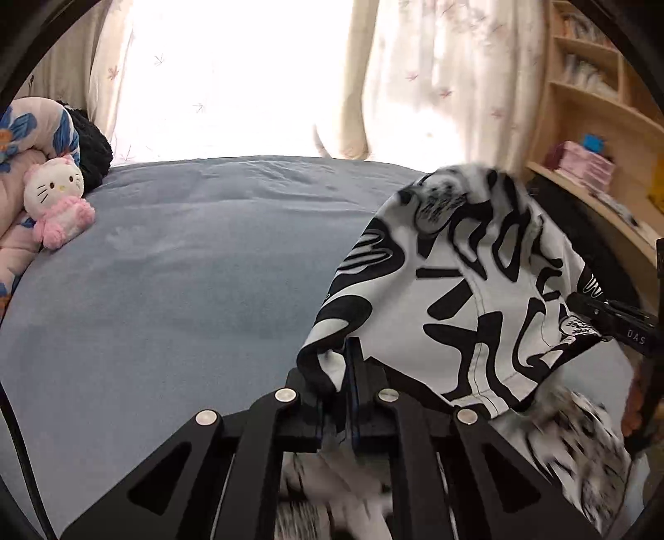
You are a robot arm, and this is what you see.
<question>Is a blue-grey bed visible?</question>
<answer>yes</answer>
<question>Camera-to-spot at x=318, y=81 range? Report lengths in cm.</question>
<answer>65.0</answer>
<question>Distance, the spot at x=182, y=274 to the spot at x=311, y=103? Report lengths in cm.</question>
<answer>72.1</answer>
